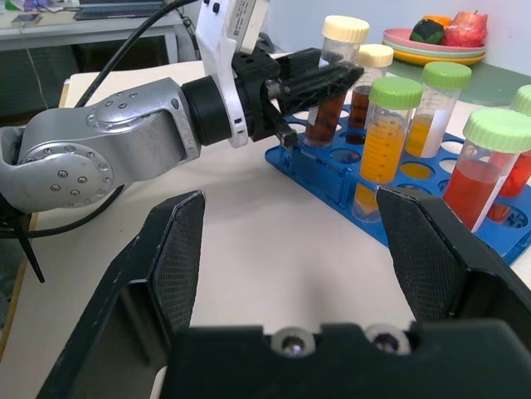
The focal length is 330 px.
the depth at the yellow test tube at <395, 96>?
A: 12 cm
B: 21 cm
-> B: 21 cm
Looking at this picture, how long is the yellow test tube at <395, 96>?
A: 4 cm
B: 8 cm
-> B: 8 cm
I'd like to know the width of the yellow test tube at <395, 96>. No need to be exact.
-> 3 cm
